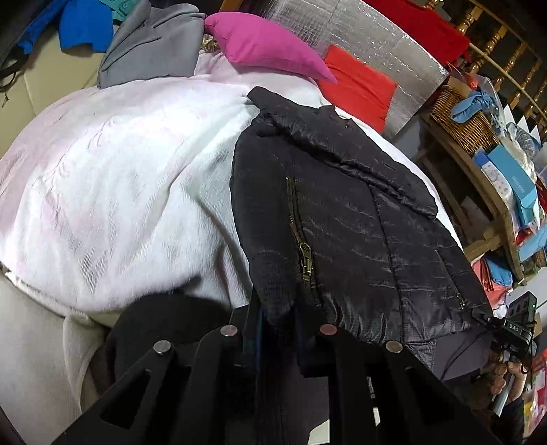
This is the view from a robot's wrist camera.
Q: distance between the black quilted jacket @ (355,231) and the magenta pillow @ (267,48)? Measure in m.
0.467 m

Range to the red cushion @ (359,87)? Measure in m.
0.759 m

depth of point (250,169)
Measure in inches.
7.9 in

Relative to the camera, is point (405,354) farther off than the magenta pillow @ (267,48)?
no

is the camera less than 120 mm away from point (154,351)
yes

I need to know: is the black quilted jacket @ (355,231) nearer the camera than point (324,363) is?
no

